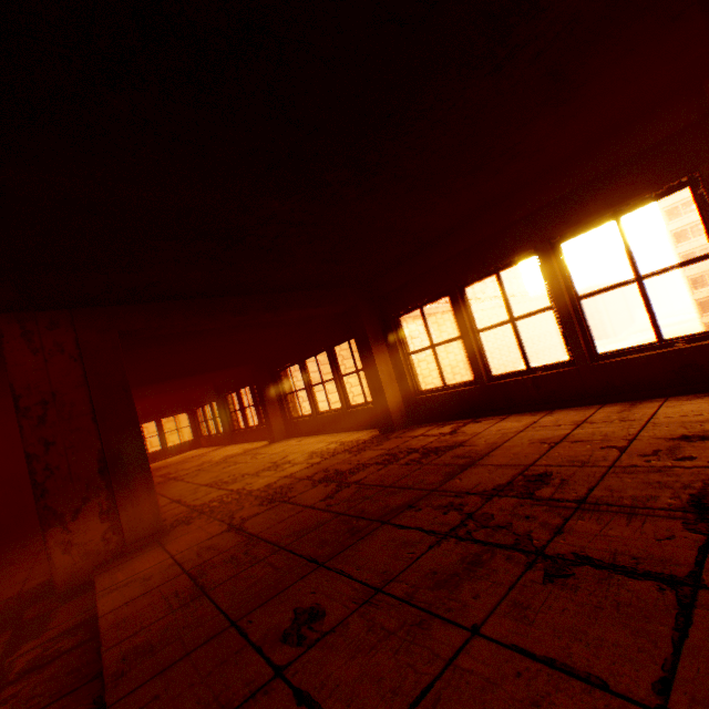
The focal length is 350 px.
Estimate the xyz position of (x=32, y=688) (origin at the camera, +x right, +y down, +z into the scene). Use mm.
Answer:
(-1739, 1805, 1916)

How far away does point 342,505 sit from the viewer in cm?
314

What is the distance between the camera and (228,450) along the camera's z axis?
1187cm

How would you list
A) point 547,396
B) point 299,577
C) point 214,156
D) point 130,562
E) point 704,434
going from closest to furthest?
point 299,577, point 214,156, point 704,434, point 130,562, point 547,396

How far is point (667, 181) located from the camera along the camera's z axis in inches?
133

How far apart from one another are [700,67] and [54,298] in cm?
604

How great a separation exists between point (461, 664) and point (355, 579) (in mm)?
805

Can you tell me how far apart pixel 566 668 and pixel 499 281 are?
450 cm

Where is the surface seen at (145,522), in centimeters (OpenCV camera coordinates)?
(-225, 181, 382)

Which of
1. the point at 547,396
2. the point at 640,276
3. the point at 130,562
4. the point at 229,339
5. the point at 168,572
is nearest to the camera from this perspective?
the point at 168,572

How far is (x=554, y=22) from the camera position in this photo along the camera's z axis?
79.0 inches

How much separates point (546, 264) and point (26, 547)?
27.8ft

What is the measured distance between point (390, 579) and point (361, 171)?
2.86 m

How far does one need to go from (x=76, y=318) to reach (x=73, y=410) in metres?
1.00

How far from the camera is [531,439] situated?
3.47 metres

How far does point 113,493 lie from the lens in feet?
12.2

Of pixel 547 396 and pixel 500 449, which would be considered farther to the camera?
pixel 547 396

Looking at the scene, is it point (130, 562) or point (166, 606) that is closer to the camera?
point (166, 606)

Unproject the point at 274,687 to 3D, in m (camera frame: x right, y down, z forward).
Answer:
(-0.30, 1.26, 1.34)

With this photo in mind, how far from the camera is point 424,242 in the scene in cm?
507

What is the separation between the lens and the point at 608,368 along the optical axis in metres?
4.02

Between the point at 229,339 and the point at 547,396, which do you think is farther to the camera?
the point at 229,339

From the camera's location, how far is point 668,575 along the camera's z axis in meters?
1.33
